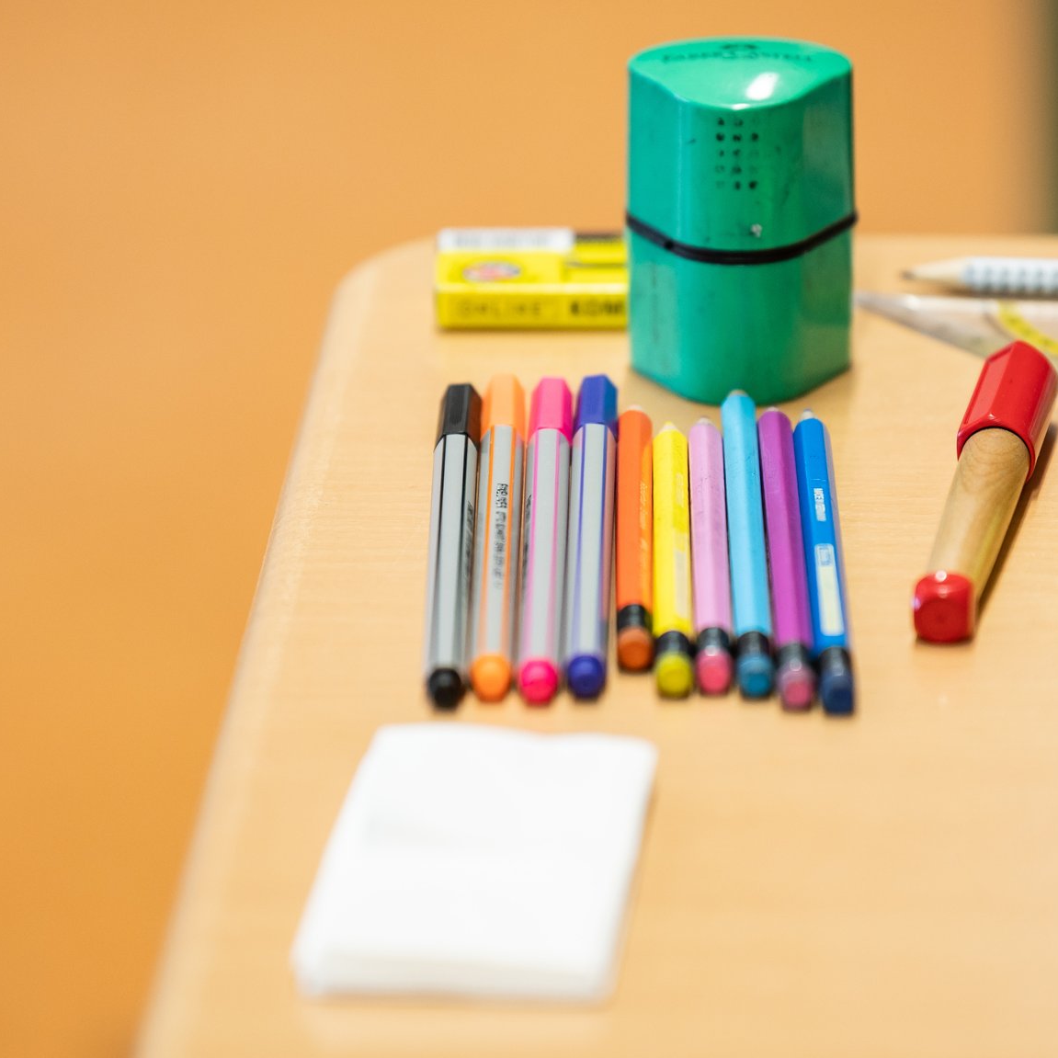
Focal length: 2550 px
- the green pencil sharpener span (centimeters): 7.3
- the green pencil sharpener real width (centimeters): 4.7
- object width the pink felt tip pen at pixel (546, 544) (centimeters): 0.8
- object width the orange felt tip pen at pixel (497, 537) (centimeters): 0.8
